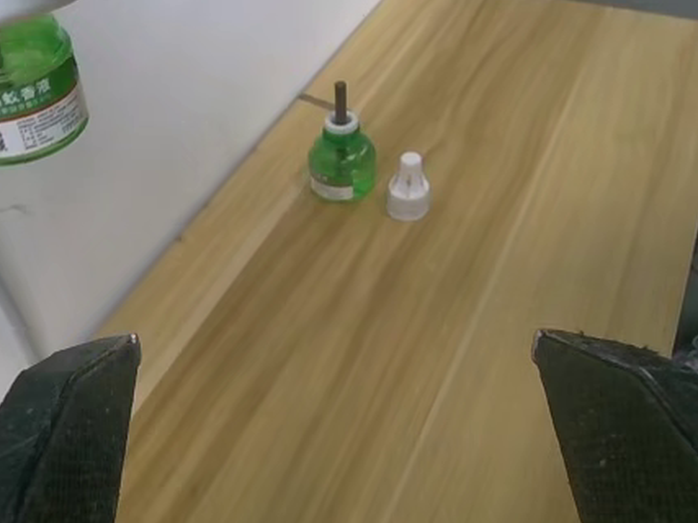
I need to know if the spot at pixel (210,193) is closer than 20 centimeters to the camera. No.
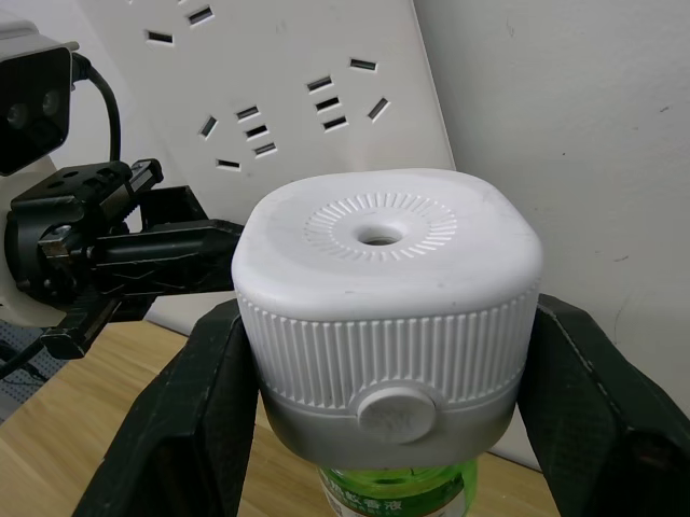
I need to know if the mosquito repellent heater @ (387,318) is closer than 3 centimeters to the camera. No.
